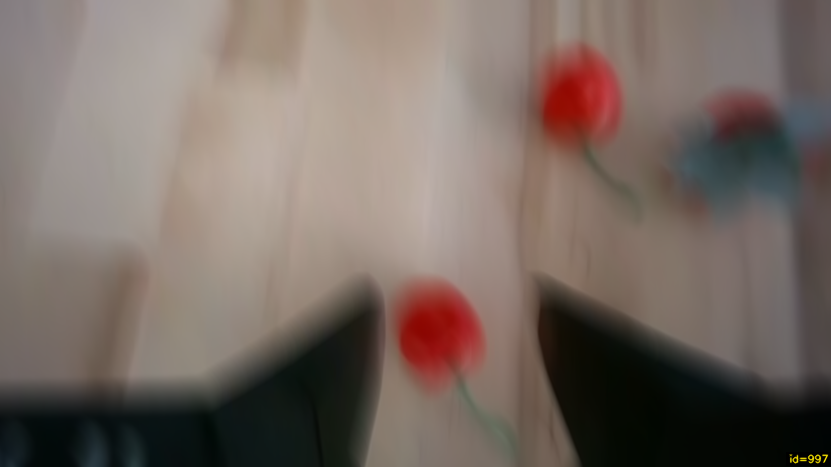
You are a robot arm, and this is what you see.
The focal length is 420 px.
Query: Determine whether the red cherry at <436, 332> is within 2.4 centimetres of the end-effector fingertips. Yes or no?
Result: Yes
